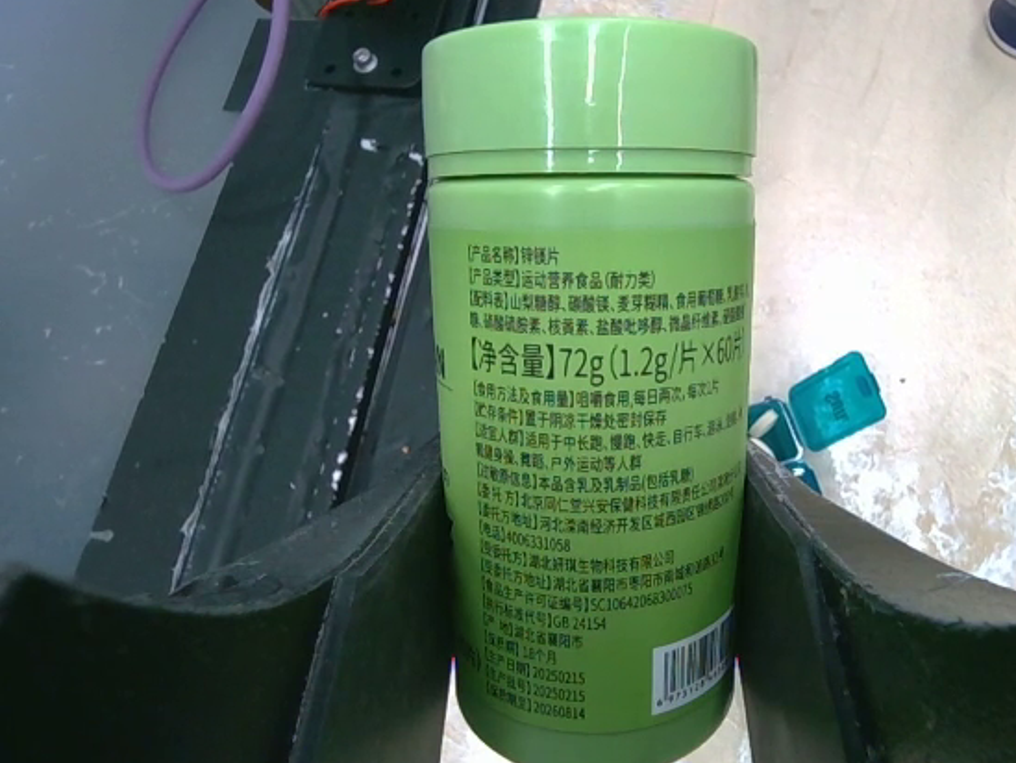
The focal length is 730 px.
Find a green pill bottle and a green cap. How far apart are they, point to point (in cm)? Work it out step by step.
Green pill bottle: at (591, 141), depth ≈ 8.8 cm
Green cap: at (582, 95), depth ≈ 8.7 cm
Difference in the image plane ≈ 0.5 cm
Depth difference = 8.8 - 8.7 = 0.1 cm
Distance = √(difference in the image plane² + depth difference²) = √(0.5² + 0.1²) = 0.5 cm
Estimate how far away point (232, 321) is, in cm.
36.0
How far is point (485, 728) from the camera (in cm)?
11.4
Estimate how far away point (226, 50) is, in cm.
42.4
